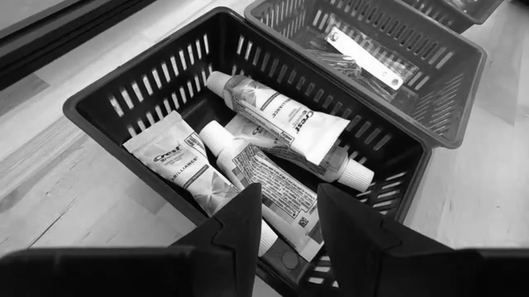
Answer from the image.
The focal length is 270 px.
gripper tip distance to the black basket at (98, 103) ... 0.10 m
